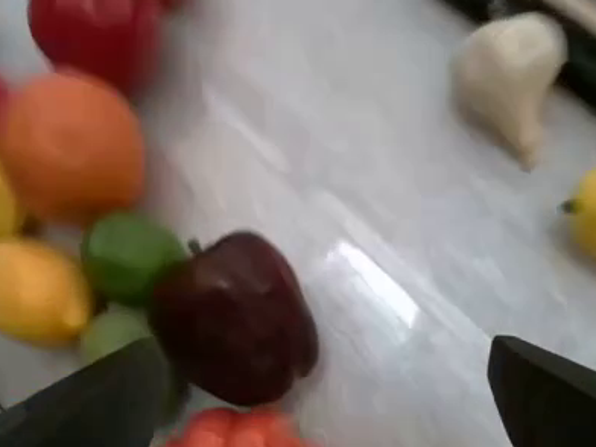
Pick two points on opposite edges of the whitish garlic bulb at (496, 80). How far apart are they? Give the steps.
Actual size ≈ 5.0 cm
Edge pixels: (450, 66), (546, 95)
Size in pixels = √((546 − 450)² + (95 − 66)²) = 100 px
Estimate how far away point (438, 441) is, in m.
0.231
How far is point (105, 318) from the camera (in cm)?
23.7
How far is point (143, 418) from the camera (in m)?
0.094
